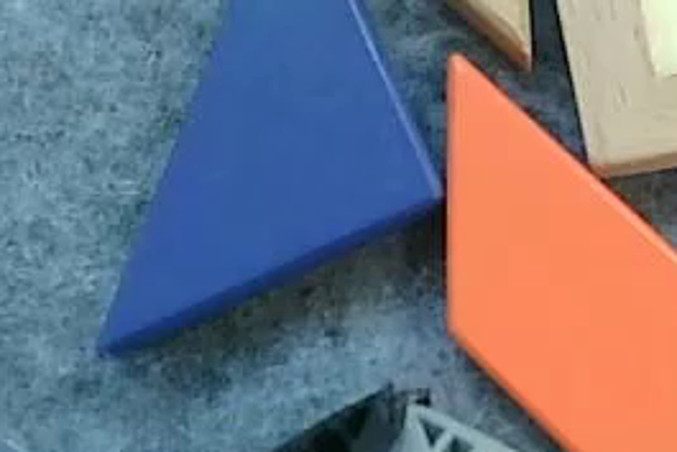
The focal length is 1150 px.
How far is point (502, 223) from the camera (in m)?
0.135
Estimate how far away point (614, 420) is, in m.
0.129
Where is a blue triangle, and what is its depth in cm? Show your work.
Position in the image: (300, 157)
Opposite edges: (189, 104), (439, 202)
Apparent size = sqrt((439 - 189)^2 + (202 - 104)^2) = 269 px
Real size: about 3.3 cm
Depth = focal length * real size / apparent size = 1150 * 3.3 / 269 = 14.1 cm
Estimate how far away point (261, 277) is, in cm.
13.9
